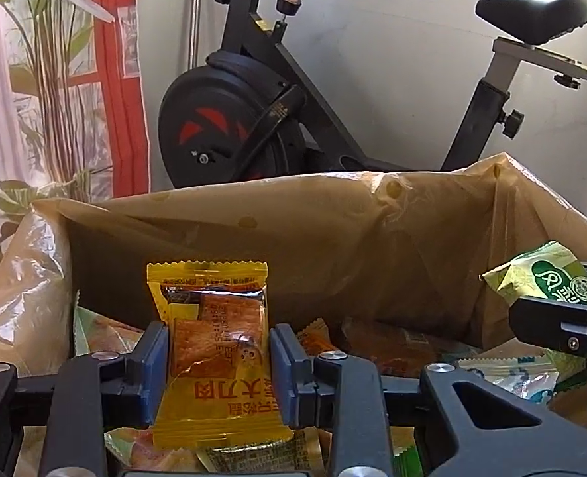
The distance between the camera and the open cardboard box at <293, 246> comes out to 29.3 cm.
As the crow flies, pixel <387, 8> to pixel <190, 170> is 67.4 cm.
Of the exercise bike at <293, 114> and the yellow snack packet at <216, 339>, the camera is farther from the exercise bike.
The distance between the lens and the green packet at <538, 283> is 19.6 cm.
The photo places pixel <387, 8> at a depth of 112.2 cm.
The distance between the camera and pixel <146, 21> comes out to 125.1 cm.
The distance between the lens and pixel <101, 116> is 87.9 cm.
